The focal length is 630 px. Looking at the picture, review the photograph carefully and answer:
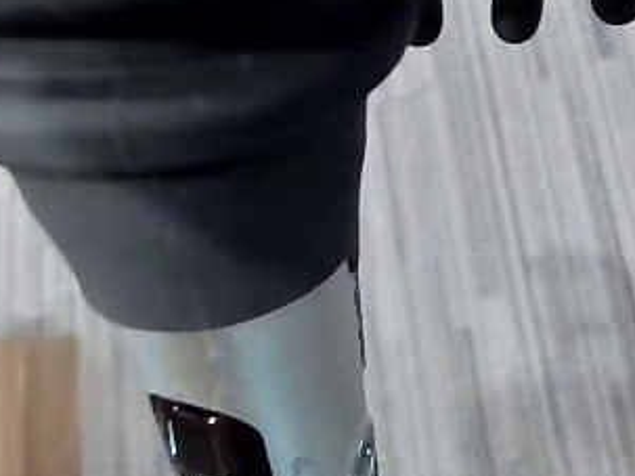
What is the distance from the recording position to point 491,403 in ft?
2.241

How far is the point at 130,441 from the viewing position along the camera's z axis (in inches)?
45.44

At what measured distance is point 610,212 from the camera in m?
0.601

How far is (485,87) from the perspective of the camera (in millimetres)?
717

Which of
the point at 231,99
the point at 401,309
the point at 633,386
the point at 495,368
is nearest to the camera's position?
the point at 231,99

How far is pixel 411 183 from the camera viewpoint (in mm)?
784

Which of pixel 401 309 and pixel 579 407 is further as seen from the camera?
pixel 401 309

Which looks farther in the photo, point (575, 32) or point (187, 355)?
point (575, 32)

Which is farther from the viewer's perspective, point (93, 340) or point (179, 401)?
point (93, 340)

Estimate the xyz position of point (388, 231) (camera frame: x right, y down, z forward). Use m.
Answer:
(0.092, -0.009, 0.803)

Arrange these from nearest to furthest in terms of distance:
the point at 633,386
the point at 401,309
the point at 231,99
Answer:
1. the point at 231,99
2. the point at 633,386
3. the point at 401,309

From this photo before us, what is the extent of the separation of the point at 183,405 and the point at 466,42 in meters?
0.744

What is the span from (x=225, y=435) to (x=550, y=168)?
2.109ft

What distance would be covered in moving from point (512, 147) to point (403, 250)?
189mm

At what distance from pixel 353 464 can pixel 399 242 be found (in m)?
0.718

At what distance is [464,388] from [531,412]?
8.3 centimetres

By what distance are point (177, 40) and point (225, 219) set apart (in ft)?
0.053

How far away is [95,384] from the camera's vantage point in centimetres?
125.5

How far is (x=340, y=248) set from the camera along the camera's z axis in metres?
0.069

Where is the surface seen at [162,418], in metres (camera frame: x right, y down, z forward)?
(-0.016, 0.019, 0.074)

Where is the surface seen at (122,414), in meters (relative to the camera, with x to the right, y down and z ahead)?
(-0.322, 0.294, 1.184)

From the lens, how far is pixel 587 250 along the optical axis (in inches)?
24.23

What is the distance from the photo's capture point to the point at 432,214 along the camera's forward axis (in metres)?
0.758
